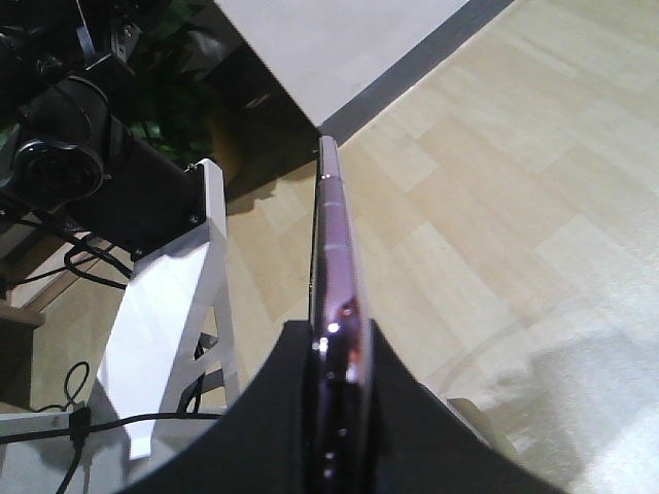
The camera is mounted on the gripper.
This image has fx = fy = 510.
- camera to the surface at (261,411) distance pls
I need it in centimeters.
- About 8.2 cm.
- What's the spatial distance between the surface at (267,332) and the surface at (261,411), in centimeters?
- About 135.4 cm.
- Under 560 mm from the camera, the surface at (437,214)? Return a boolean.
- False
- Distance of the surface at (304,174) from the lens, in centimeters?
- About 164.4 cm.
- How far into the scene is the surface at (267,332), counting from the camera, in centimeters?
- About 140.3 cm.
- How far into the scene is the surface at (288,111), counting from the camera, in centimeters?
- About 185.3 cm.
